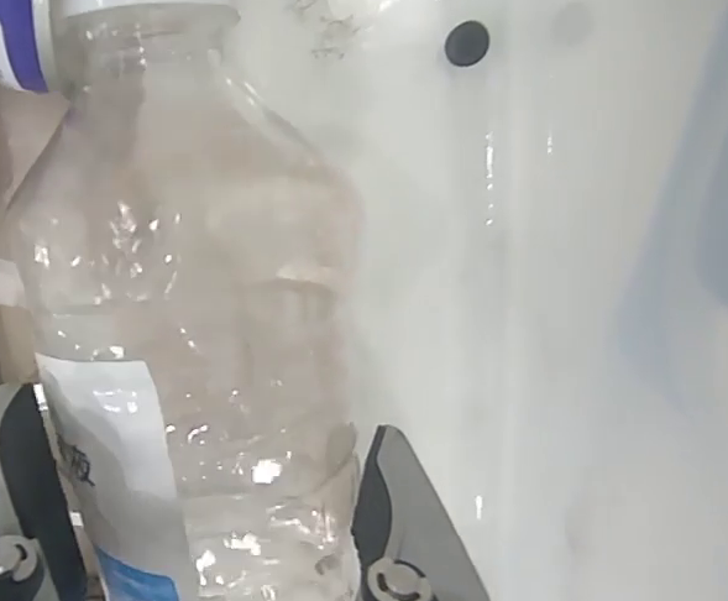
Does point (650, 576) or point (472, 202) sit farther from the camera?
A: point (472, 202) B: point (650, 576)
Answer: B
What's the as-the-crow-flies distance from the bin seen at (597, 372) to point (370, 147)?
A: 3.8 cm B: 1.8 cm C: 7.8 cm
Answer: C
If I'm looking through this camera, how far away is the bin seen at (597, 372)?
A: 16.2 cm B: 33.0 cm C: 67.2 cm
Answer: A
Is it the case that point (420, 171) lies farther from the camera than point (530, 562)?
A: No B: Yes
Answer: A
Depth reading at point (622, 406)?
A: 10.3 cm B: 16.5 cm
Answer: B
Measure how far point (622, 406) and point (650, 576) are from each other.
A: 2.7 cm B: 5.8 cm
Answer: B
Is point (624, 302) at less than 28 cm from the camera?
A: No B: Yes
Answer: B
